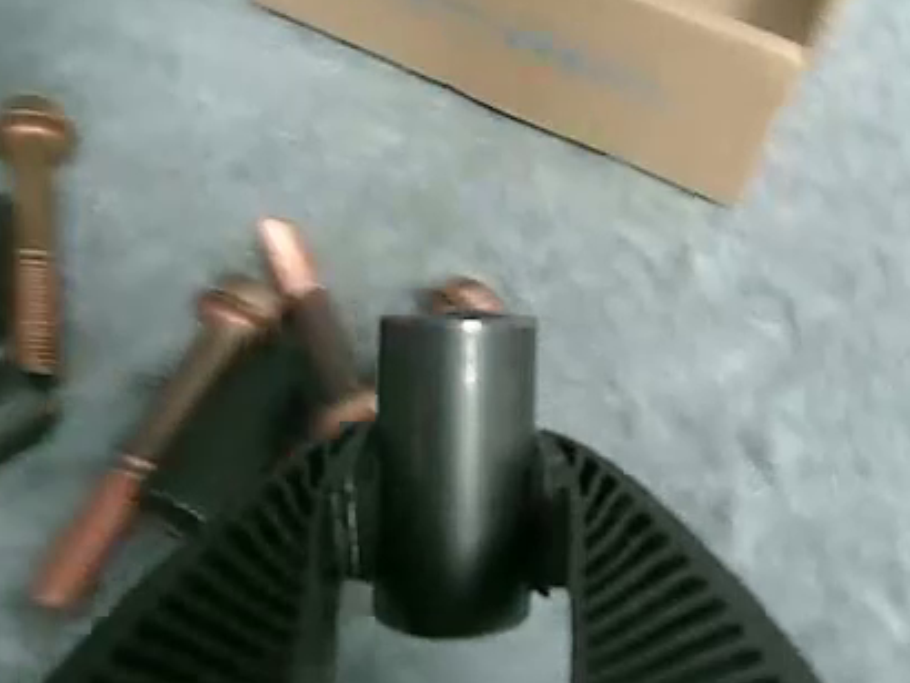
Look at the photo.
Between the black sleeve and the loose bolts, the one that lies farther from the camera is the loose bolts.
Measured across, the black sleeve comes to 2 centimeters.
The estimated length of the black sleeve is 4 centimeters.
